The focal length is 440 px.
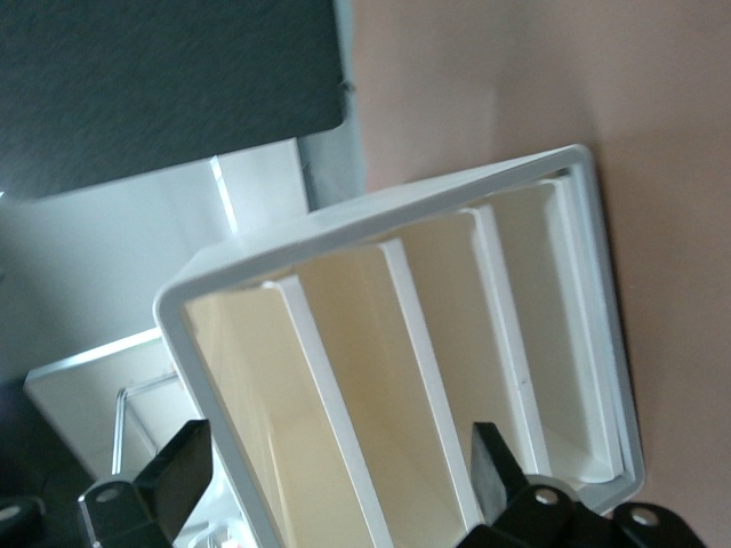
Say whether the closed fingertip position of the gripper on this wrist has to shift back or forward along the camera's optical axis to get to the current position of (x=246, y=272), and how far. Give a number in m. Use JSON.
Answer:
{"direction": "forward", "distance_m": 0.072}

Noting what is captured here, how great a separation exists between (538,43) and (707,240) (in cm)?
18.0

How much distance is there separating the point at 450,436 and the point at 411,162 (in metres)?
0.37

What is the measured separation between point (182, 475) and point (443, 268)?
21.4 centimetres

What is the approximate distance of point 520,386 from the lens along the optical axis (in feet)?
1.03

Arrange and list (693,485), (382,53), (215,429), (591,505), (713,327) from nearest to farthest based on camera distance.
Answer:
(215,429) → (713,327) → (693,485) → (591,505) → (382,53)

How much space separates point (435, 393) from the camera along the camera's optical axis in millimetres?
291

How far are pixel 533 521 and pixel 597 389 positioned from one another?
0.29 metres

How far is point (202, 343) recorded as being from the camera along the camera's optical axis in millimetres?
248

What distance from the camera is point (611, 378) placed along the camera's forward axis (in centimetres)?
33.8

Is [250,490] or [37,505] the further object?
[250,490]

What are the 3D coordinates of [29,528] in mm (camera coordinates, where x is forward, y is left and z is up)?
(94, 73, -53)

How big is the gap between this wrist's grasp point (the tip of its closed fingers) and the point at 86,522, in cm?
8.6

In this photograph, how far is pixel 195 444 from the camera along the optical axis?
0.14 m

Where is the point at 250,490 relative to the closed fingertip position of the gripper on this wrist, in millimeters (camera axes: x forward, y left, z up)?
(89, 58, -60)

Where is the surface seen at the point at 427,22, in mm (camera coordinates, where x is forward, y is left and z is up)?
(443, -59, 259)

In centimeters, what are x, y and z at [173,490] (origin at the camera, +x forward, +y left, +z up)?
(12.1, 5.4, -5.9)

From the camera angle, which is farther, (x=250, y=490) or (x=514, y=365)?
(x=514, y=365)

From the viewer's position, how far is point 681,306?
0.923ft

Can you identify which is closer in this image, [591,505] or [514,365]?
[514,365]

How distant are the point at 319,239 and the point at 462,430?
0.18m

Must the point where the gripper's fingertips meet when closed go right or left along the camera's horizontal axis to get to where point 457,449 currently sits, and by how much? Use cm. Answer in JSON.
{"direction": "right", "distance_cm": 7.1}

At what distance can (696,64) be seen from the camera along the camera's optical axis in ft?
0.76

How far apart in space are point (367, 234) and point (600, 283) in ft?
0.59

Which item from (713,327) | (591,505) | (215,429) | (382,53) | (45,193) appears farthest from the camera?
(45,193)

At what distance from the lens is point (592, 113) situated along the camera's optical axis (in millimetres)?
298

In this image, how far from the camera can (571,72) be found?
0.30 m
